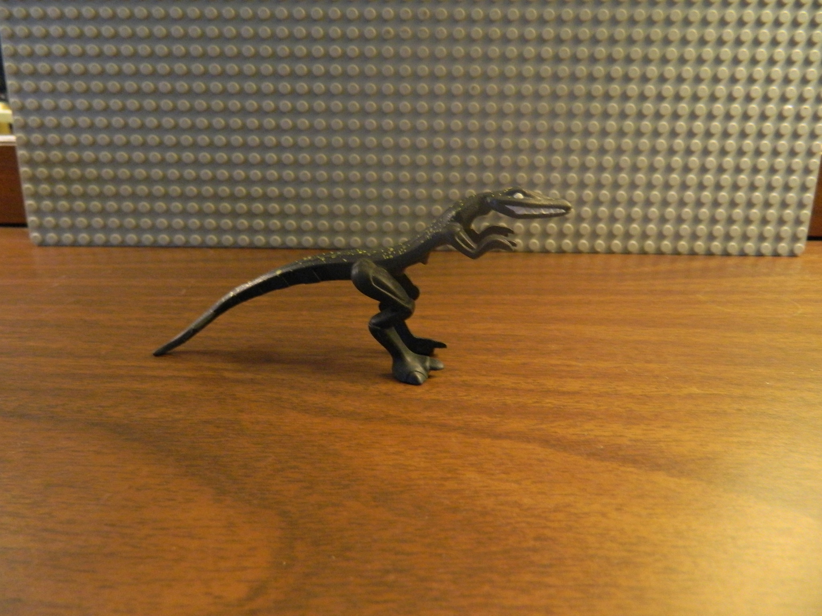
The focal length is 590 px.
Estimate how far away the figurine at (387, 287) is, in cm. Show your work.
Edge pixels: (153, 355), (568, 203)
True size ≈ 11.5 cm
Size in the image = √((568 − 153)² + (355 − 203)²) = 442 px
Depth = focal length × true size / size in the image = 590 × 11.5 / 442 = 15.4 cm
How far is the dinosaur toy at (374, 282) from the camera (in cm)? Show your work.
Edge pixels: (154, 354), (566, 201)
True size ≈ 11.4 cm
Size in the image = √((566 − 154)² + (354 − 201)²) = 439 px
Depth = focal length × true size / size in the image = 590 × 11.4 / 439 = 15.3 cm
